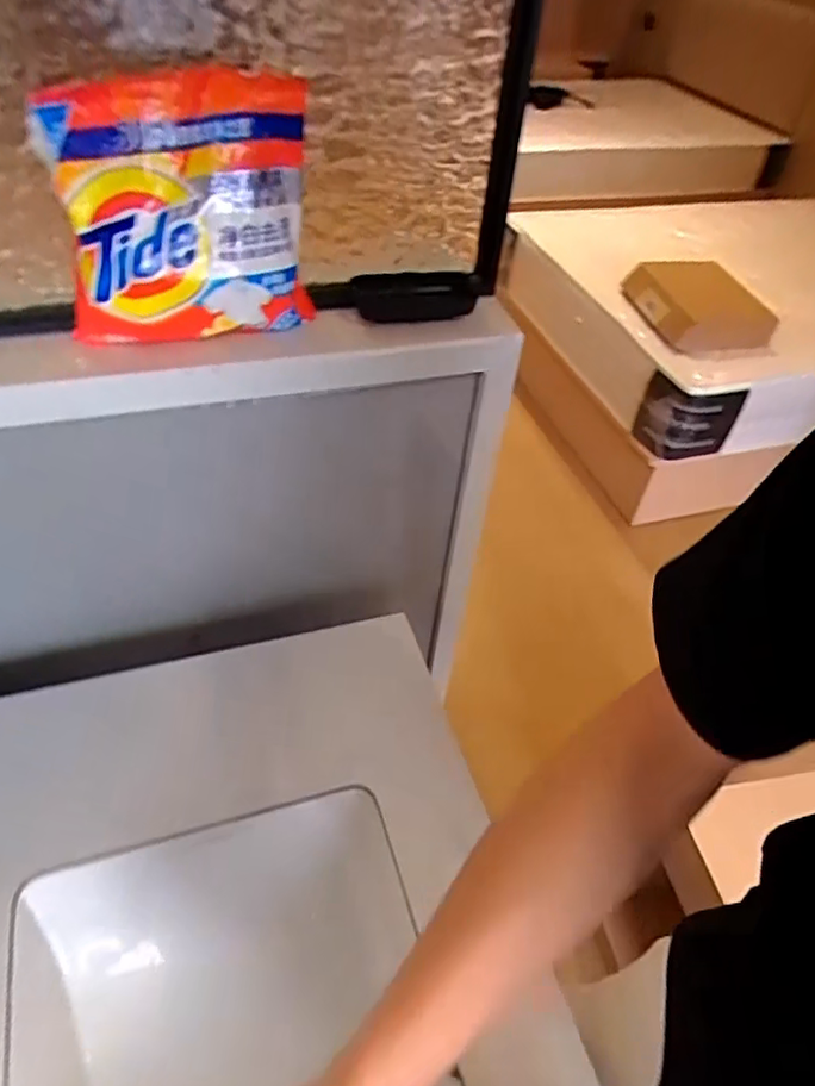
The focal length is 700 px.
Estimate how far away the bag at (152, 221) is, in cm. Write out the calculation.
Edge pixels: (28, 138), (304, 138)
Real size ≈ 20.9 cm
Size in the image = 304 - 28 = 276 px
Depth = focal length · real size / size in the image = 700 · 20.9 / 276 = 53.0 cm
